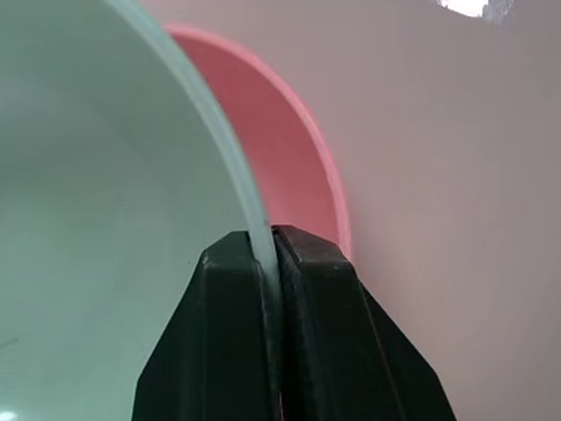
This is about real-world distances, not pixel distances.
The distance separating the point at <37, 339> and the point at <8, 298> is roughly 1.2 cm.
The point at <39, 240> has a depth from the camera of 12.4 cm.
Seen from the camera, the point at <8, 298> lies at a depth of 12.7 cm.
From the lens, the point at <37, 339> is about 12.9 cm away.
The camera sees the point at <460, 125> at a depth of 18.7 cm.
For the point at <81, 182> versus the point at <381, 180>, the deeper object is the point at <381, 180>.
